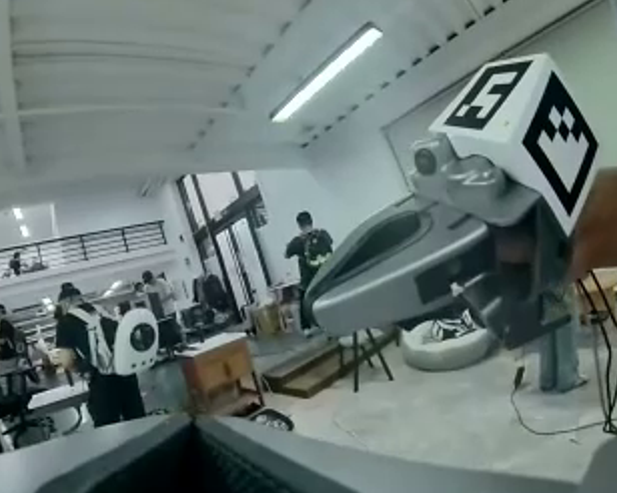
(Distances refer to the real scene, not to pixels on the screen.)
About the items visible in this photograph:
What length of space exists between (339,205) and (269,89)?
2086 mm

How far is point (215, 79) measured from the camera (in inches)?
87.54

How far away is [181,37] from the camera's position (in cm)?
164.6

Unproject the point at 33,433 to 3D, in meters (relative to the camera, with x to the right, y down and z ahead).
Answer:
(-2.370, 1.785, 1.658)

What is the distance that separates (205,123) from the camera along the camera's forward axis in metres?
2.83

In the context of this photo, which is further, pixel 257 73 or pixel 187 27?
pixel 257 73

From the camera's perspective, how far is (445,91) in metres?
3.38

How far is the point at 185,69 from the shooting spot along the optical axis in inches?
76.63

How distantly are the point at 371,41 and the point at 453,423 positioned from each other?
2.53 metres

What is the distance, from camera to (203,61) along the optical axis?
1.96m

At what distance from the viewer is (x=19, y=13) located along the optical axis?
0.83 meters

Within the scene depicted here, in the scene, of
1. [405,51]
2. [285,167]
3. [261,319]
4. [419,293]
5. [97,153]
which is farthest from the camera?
[261,319]

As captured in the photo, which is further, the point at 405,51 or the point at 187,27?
the point at 405,51

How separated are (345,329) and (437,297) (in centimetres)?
4.9

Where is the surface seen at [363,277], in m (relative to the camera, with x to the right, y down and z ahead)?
(0.029, 0.016, 0.166)

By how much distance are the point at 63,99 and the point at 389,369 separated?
3424 millimetres

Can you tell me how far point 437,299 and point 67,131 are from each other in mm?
2790

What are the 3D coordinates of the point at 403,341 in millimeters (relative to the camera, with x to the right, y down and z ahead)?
(959, 899, 3018)

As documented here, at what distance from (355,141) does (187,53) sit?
2.63 meters

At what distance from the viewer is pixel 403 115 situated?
11.981 ft

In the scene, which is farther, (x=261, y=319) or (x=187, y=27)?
(x=261, y=319)

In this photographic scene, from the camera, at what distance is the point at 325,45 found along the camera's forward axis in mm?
2388

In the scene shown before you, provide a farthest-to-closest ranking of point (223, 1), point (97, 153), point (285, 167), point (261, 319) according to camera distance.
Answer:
point (261, 319), point (285, 167), point (97, 153), point (223, 1)
